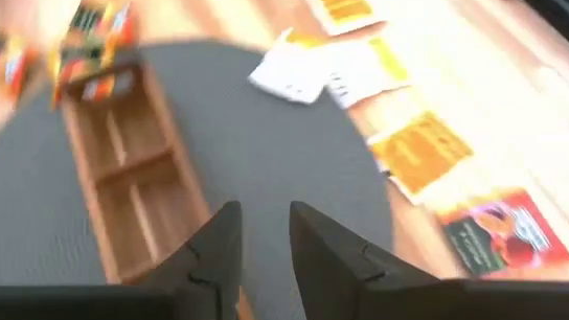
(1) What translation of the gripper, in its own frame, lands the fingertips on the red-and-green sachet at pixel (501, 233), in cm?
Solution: right 19.7 cm; down 9.2 cm; forward 13.0 cm
